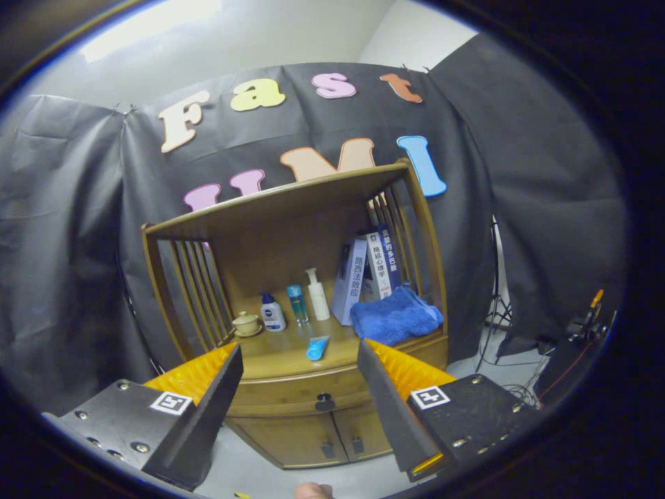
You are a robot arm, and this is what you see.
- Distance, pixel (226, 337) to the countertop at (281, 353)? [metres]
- 0.217 m
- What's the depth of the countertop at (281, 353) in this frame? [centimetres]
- 45.9 cm
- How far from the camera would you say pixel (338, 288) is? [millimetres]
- 663 mm
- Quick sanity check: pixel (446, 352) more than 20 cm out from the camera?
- yes
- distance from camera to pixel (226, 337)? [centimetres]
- 55.8 cm
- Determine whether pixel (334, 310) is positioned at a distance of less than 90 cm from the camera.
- yes
